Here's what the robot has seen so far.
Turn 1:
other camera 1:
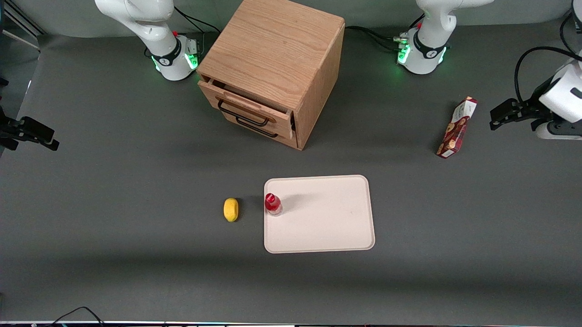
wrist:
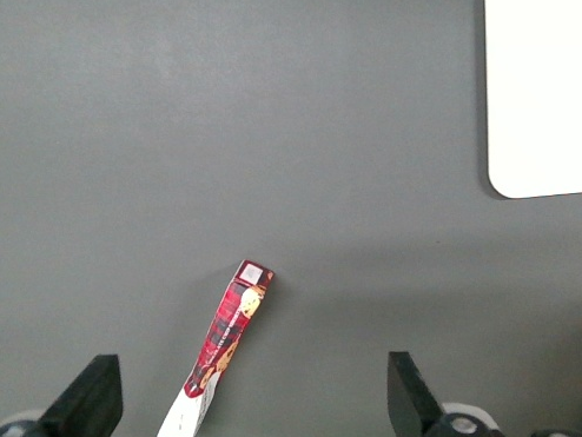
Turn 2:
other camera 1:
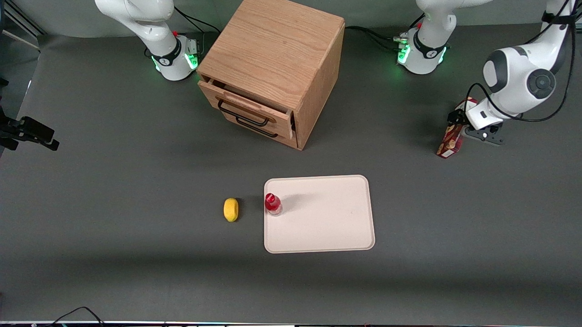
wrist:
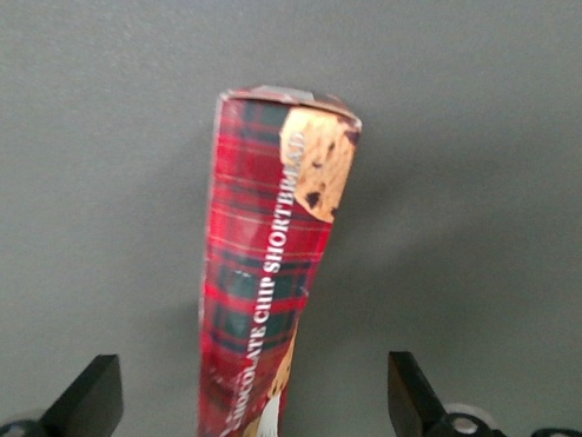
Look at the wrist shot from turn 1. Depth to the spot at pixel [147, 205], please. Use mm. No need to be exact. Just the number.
569
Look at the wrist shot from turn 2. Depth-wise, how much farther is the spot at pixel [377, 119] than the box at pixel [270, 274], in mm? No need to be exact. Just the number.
72
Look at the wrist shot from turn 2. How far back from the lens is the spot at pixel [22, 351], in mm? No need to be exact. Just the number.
227
